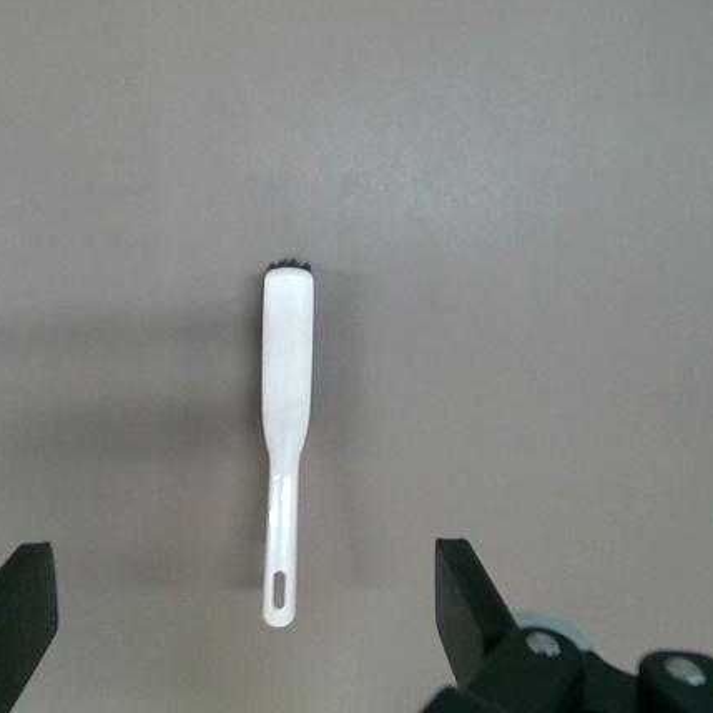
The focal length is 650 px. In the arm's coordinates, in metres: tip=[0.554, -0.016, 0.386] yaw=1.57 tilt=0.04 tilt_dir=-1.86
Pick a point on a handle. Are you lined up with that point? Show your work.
Handle: at (281, 522)
Where the gripper would land: (287, 347)
Offset right in the picture: about -0.007 m
Offset up in the picture: about -0.140 m
Picture right, in the arm's axes = (cos(yaw), sin(yaw)) = (cos(1.57), sin(1.57)) = (0.001, 1.000)
Picture up, in the arm's axes = (-sin(yaw), cos(yaw)) = (-1.000, 0.001)
Move = offset right * picture right + offset up * picture up = -0.007 * (0.001, 1.000) + (-0.140) * (-1.000, 0.001) = (0.140, -0.007) m
Target = tip + move = (0.554, -0.016) + (0.140, -0.007) = (0.694, -0.023) m
Length of the move = sqrt(0.140^2 + (-0.007)^2) = 0.140 m
Lined up (within 0.02 m)? 0.140 >= 0.02, so no
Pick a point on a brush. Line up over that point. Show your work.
Brush: at (290, 281)
Where the gripper would land: (287, 347)
Offset right in the picture: about 0.003 m
Offset up in the picture: about 0.051 m
Picture right, in the arm's axes = (cos(yaw), sin(yaw)) = (cos(1.57), sin(1.57)) = (0.001, 1.000)
Picture up, in the arm's axes = (-sin(yaw), cos(yaw)) = (-1.000, 0.001)
Move = offset right * picture right + offset up * picture up = 0.003 * (0.001, 1.000) + 0.051 * (-1.000, 0.001) = (-0.051, 0.003) m
Target = tip + move = (0.554, -0.016) + (-0.051, 0.003) = (0.503, -0.013) m
Length of the move = sqrt((-0.051)^2 + 0.003^2) = 0.051 m
Already lined up (within 0.02 m)? 0.051 >= 0.02, so no
